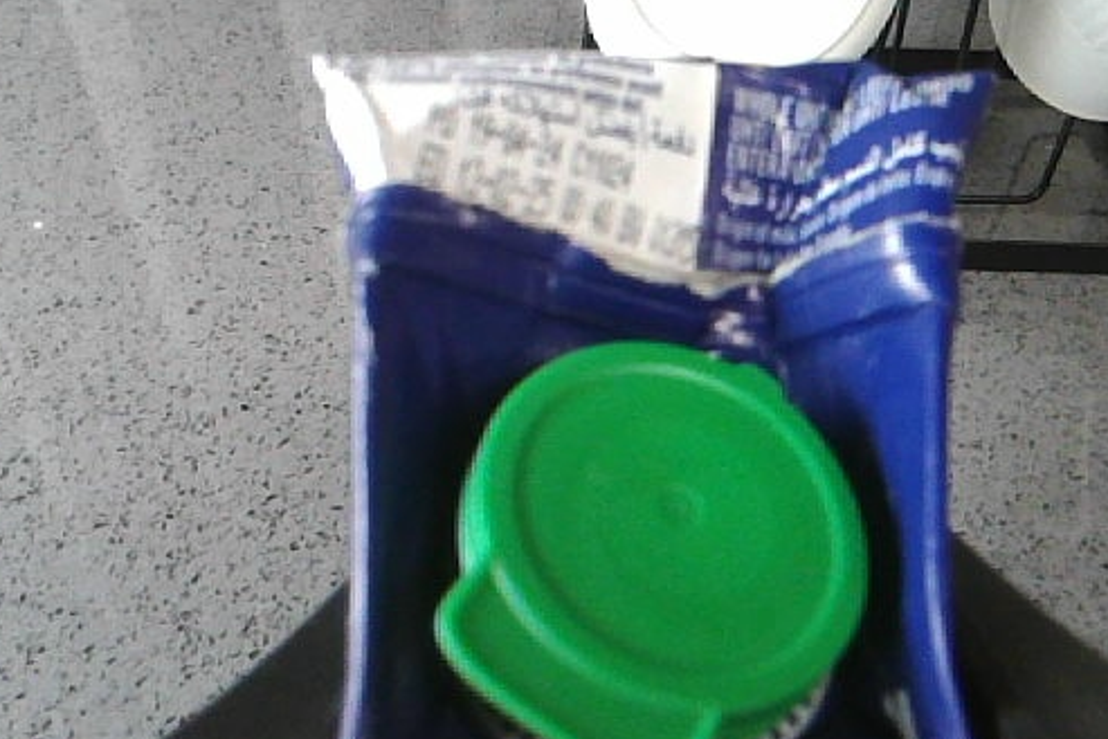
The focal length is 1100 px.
Looking at this photo, what's the depth of the green cap? I need it in mm. Return JSON. -> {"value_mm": 80}
How far should the jaws open to grab the green cap? I need it in mm. Return JSON. -> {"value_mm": 30}
